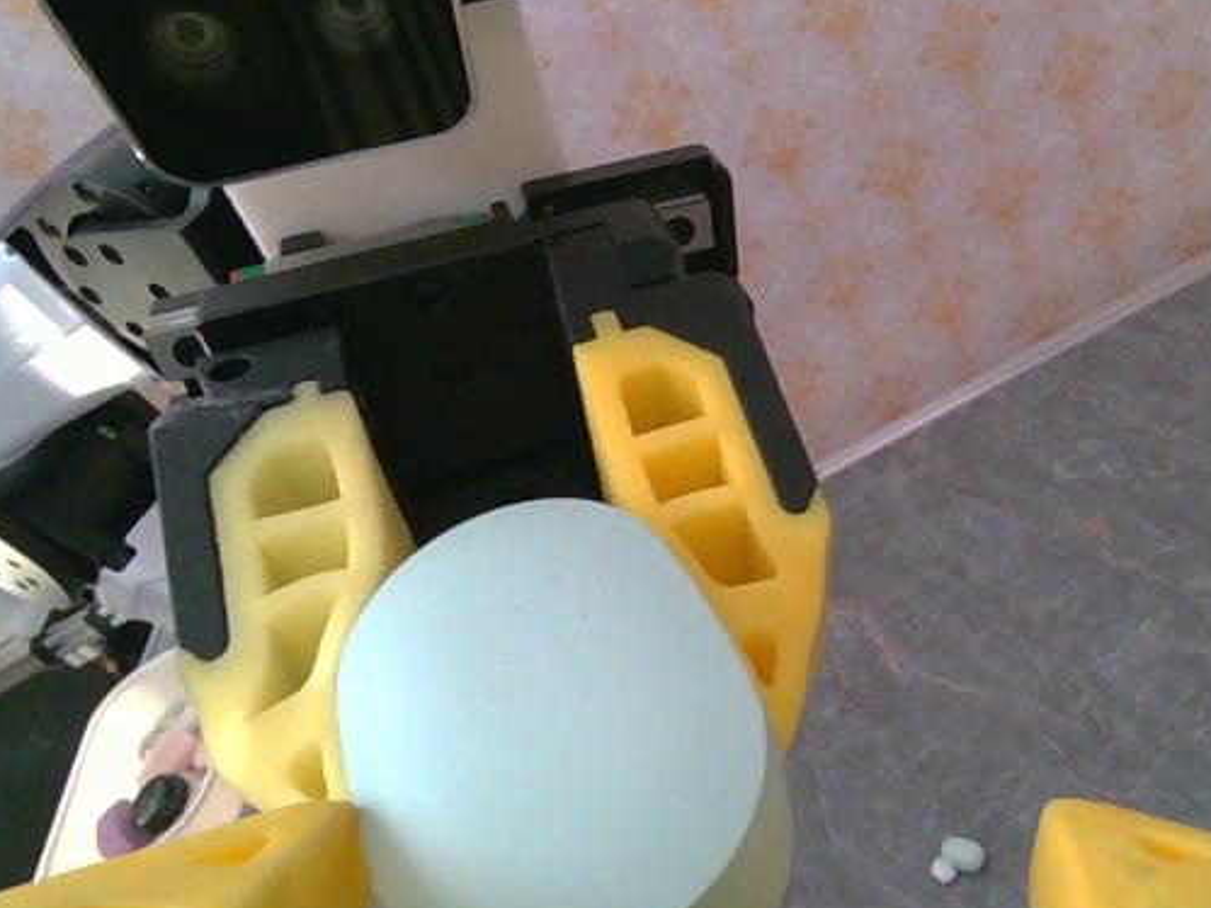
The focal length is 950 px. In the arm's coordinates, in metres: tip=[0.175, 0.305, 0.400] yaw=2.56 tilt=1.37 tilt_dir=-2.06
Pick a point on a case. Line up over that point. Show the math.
Case: pixel (556, 765)
Spot straight below the gripper: (702, 846)
Gap right in the image ~ -0.007 m
Gap up in the image ~ 0.002 m
Image right, in the arm's axes = (cos(yaw), sin(yaw)) = (cos(2.56), sin(2.56)) = (-0.836, 0.549)
Image up, in the arm's axes = (-sin(yaw), cos(yaw)) = (-0.549, -0.836)
Move = gap right * image right + gap up * image up = -0.007 * (-0.836, 0.549) + 0.002 * (-0.549, -0.836) = (0.005, -0.006) m
New position = tip + move = (0.175, 0.305) + (0.005, -0.006) = (0.180, 0.299) m
Length of the move = sqrt(0.005**2 + (-0.006)**2) = 0.008 m
Lined up to begin with (within 0.02 m)? 0.008 < 0.02, so yes
